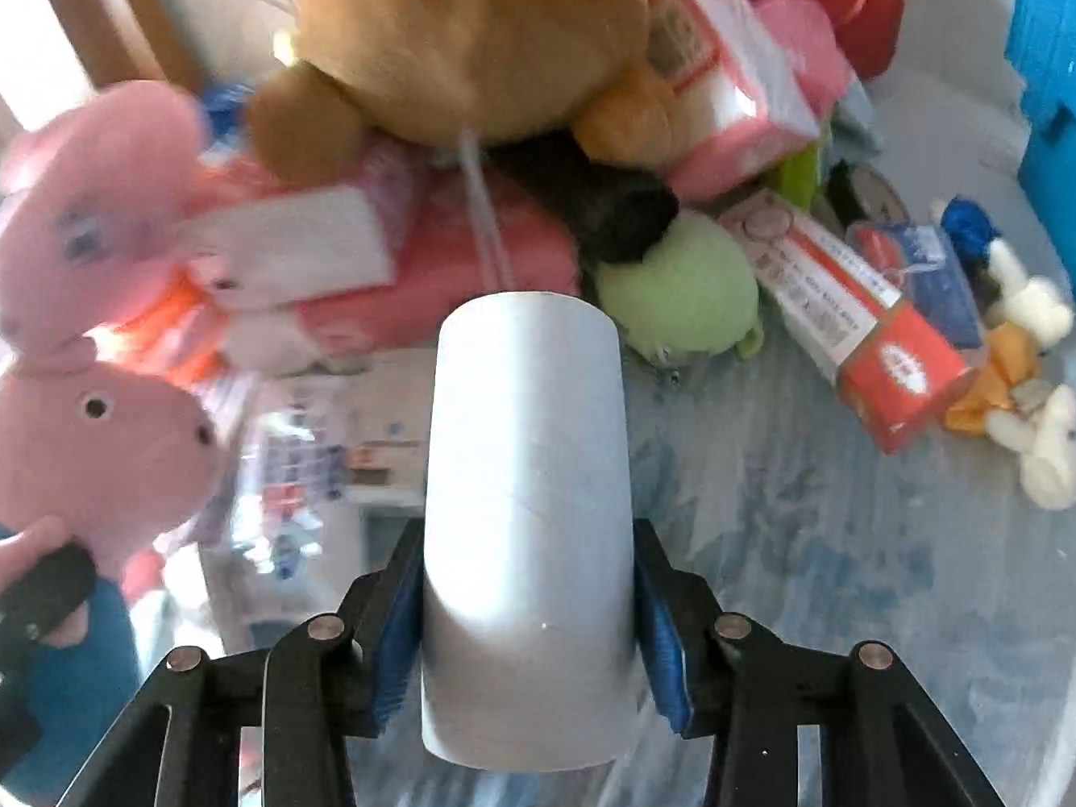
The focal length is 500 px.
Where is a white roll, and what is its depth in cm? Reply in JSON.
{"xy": [528, 521], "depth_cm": 9.4}
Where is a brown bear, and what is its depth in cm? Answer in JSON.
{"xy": [475, 5], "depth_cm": 10.0}
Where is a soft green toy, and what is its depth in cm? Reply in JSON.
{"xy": [681, 295], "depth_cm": 17.2}
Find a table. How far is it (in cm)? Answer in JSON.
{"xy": [822, 577], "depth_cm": 15.0}
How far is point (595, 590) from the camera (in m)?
0.092
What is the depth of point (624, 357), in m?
0.205
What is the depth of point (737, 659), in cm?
6.8
